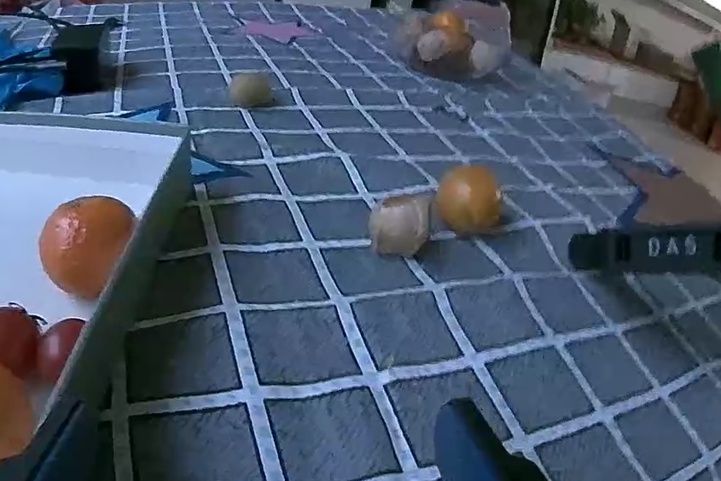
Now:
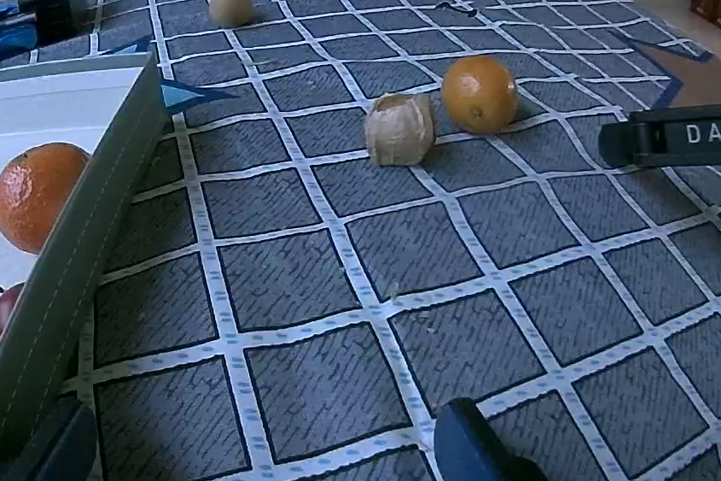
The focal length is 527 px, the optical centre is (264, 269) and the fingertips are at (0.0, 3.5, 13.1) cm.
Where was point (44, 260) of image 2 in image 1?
[106, 304]
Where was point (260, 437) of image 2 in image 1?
[277, 472]
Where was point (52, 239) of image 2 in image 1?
[112, 287]
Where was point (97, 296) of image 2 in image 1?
[128, 340]
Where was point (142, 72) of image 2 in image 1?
[181, 143]
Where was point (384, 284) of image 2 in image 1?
[381, 356]
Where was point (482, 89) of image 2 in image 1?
[473, 195]
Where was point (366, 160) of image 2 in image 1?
[367, 248]
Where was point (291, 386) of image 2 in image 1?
[303, 433]
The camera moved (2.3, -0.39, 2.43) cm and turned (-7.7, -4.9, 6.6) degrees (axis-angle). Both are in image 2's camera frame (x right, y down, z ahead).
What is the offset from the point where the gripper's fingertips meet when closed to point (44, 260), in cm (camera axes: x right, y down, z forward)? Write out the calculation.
Match in image 1: (106, 304)
Lens distortion: small
Without the rotation = (106, 304) rotated by (7.7, 4.9, -6.6) degrees = (155, 248)
Disparity in x = 155 - 44 = 111 px
Pixels from centre = 155 - 264 = -109 px
Depth = (focal length × move right - pixels from centre × move ahead) / disparity = (527 × 2.3 - (-109) × 2.43) / 111 = (1212.1 - (-264.87)) / 111 = 1476.97 / 111 = 13.3 cm
Right of the camera ≈ -5.9 cm
Down from the camera ≈ -0.2 cm
From the fingertips = (right, down, depth) - fingertips = (-5.9, -0.2, 13.3) - (0.0, 3.5, 13.1) = (-5.9, -3.7, 0.2) cm
Between the fingers? no
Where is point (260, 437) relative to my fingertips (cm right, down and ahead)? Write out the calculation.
Match in image 1: (277, 472)
Lens distortion: small
Without the rotation = (277, 472) rotated by (7.7, 4.9, -6.6) degrees = (339, 390)
Disparity in x = 339 - 260 = 79 px
Pixels from centre = 339 - 264 = 75 px
Depth = (focal length × move right - pixels from centre × move ahead) / disparity = (527 × 2.3 - 75 × 2.43) / 79 = (1212.1 - 182.25) / 79 = 1029.85 / 79 = 13.0 cm
Right of the camera ≈ -0.1 cm
Down from the camera ≈ 4.3 cm
From the fingertips = (right, down, depth) - fingertips = (-0.1, 4.3, 13.0) - (0.0, 3.5, 13.1) = (-0.1, 0.8, -0.1) cm
Between the fingers? yes
